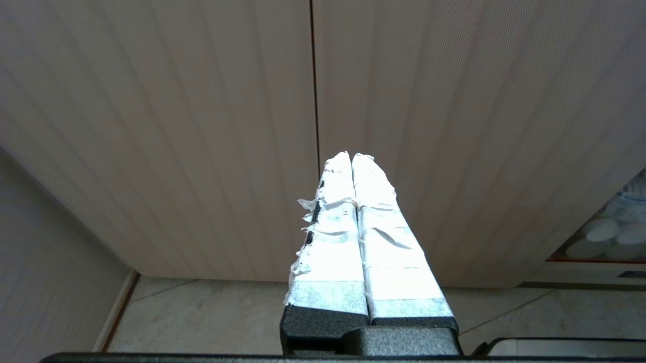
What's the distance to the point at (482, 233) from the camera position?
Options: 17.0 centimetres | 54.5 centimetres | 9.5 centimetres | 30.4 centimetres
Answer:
54.5 centimetres
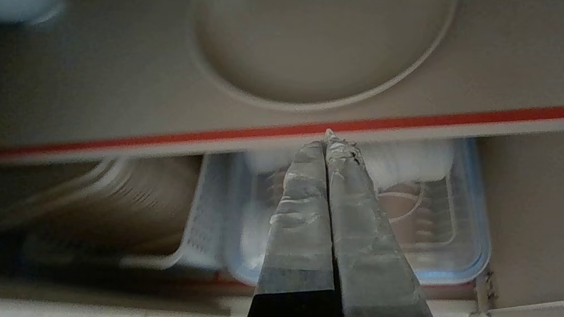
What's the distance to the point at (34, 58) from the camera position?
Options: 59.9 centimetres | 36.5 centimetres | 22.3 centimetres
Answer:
36.5 centimetres
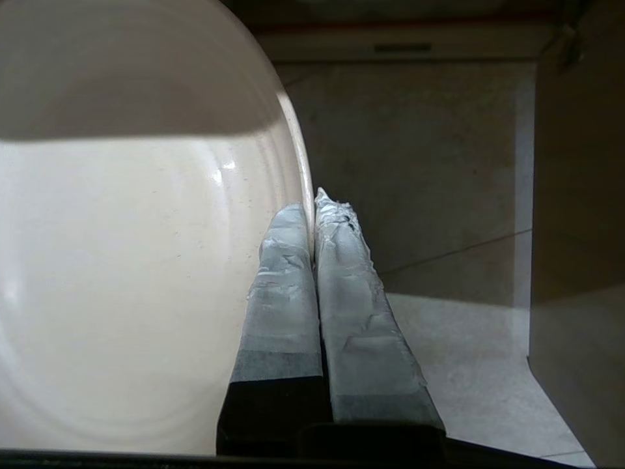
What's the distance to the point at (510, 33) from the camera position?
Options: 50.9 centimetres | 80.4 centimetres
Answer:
50.9 centimetres
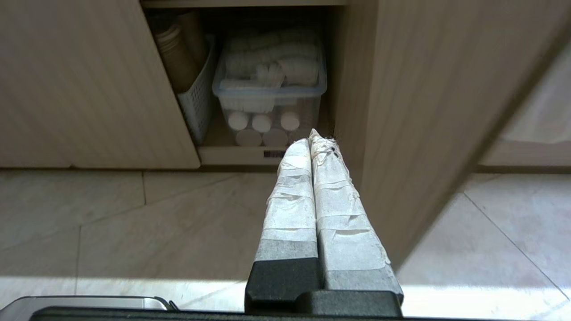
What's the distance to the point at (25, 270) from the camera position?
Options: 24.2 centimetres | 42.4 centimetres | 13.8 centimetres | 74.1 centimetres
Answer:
74.1 centimetres
